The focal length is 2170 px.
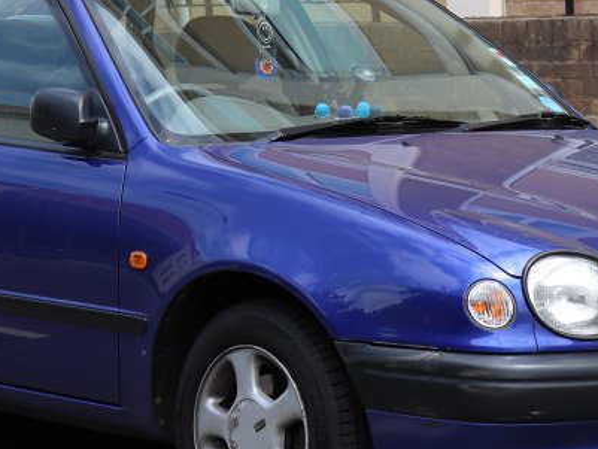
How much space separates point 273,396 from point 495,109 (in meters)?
1.41

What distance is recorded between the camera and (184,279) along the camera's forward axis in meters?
5.39

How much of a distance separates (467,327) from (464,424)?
221mm

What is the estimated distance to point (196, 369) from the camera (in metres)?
5.41

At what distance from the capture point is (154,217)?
18.0 ft

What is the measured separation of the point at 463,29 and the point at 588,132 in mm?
706

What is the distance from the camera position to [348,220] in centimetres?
512

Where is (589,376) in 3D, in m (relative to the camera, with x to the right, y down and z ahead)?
(0.65, 0.34, 4.86)

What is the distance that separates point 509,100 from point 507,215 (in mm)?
1340

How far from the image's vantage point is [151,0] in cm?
610

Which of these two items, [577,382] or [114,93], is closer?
[577,382]

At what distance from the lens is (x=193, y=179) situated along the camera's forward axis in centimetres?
547

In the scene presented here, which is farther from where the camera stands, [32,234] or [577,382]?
[32,234]

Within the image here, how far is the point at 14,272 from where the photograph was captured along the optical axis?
5823 millimetres

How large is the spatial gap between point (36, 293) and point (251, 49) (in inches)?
36.1

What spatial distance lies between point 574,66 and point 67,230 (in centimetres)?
579

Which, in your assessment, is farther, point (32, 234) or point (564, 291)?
point (32, 234)

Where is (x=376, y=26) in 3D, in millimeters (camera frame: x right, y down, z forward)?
(231, -591, 6472)

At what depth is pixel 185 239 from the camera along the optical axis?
5398mm

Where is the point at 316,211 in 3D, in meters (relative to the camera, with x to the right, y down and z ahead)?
(0.04, -0.03, 5.18)

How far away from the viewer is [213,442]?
544 cm
